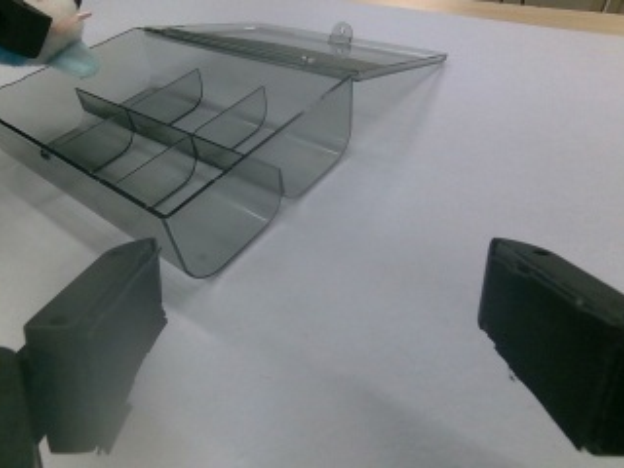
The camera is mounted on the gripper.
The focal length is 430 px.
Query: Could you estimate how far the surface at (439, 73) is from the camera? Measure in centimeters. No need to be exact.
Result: 30 cm
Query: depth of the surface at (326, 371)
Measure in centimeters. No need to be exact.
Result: 15 cm
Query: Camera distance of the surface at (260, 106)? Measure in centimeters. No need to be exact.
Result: 25 cm
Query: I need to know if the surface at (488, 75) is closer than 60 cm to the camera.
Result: yes
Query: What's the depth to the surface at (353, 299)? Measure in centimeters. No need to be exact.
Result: 17 cm
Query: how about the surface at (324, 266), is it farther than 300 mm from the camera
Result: no
